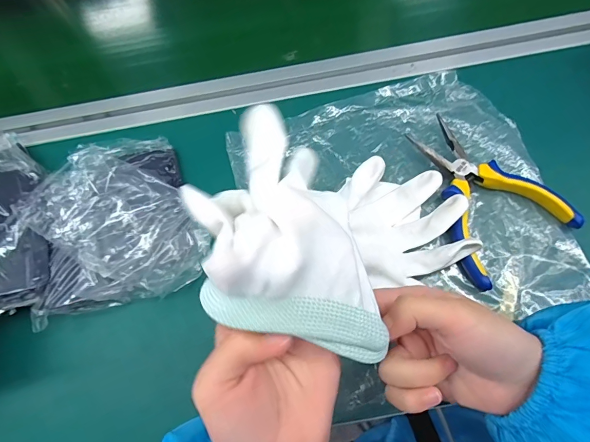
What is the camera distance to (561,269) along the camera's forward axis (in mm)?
289

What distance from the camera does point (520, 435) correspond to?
0.201 metres

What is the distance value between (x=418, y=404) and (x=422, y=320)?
1.87 inches

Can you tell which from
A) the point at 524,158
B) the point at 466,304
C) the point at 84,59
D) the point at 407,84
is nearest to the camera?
the point at 466,304

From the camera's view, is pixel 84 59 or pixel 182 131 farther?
pixel 84 59

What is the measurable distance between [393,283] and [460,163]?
12.4 centimetres

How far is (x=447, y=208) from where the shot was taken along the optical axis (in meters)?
0.301

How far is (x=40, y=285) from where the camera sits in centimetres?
31.3

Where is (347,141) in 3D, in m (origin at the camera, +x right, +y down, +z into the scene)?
(0.051, -0.076, 0.354)

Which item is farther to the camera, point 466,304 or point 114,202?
point 114,202

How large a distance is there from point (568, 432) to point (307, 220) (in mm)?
170

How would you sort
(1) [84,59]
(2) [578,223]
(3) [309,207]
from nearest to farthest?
(3) [309,207]
(2) [578,223]
(1) [84,59]

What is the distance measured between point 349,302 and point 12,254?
0.287m

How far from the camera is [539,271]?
29.4cm

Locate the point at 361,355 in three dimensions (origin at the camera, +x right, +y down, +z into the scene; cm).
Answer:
(3.5, 7.0, 19.1)

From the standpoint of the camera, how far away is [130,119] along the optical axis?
0.414m

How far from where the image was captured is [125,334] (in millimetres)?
333

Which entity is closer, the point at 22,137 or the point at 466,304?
the point at 466,304

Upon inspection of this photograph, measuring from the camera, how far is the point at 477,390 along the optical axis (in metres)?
0.212

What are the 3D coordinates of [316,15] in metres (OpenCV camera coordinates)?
(0.061, -0.574, 1.035)

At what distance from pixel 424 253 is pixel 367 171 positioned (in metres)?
0.082

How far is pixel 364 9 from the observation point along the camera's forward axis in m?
0.967

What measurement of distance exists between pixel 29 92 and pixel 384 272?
1.060m
